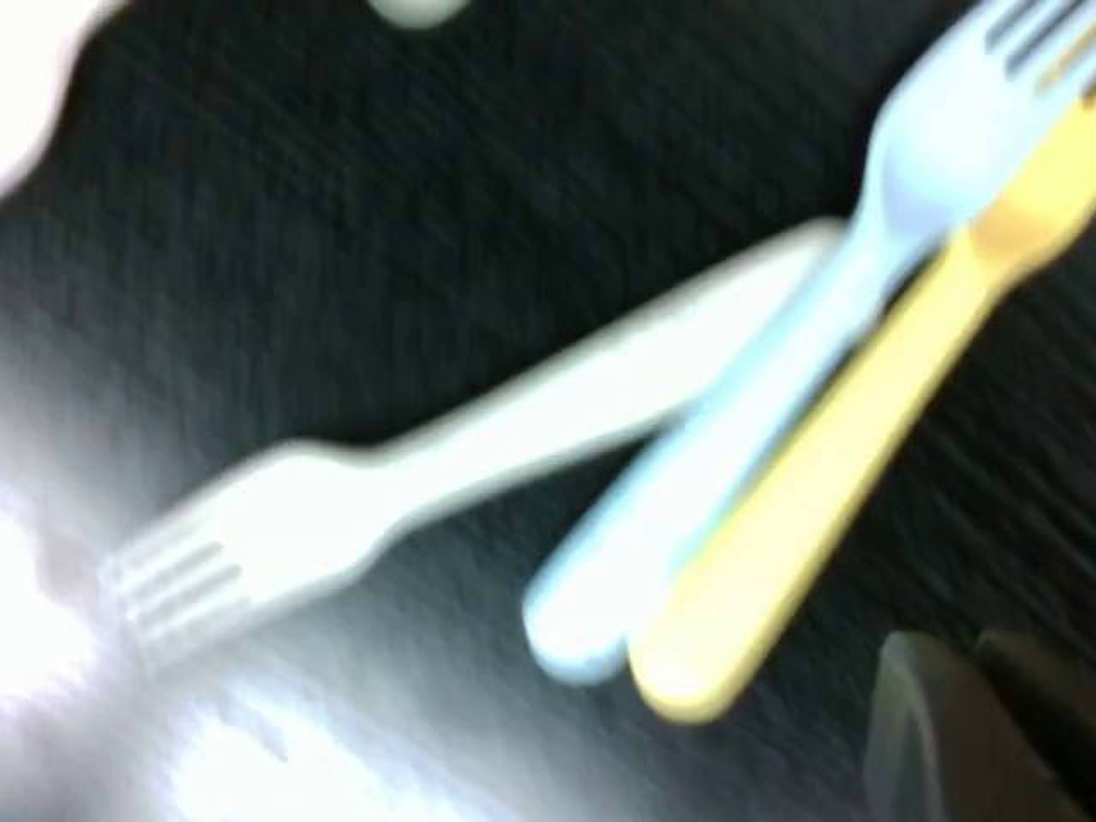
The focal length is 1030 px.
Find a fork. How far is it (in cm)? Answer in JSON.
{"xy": [286, 530], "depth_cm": 21.6}
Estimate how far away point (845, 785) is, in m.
0.236
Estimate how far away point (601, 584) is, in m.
0.213
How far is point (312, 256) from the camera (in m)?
0.207
